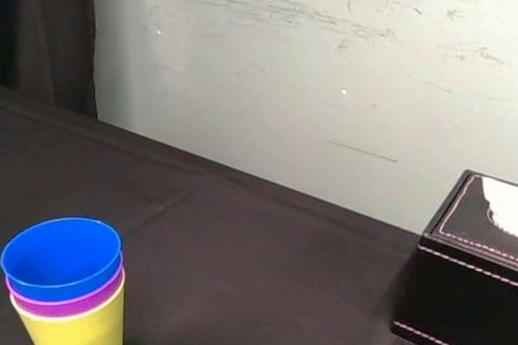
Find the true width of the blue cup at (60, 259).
It measures about 2.5 inches.
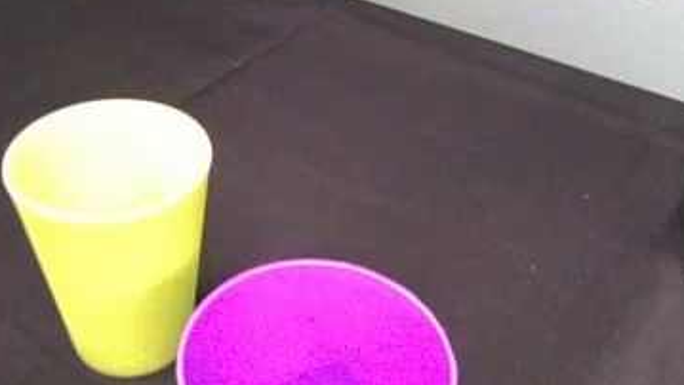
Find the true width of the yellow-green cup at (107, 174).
It measures about 2.1 inches.
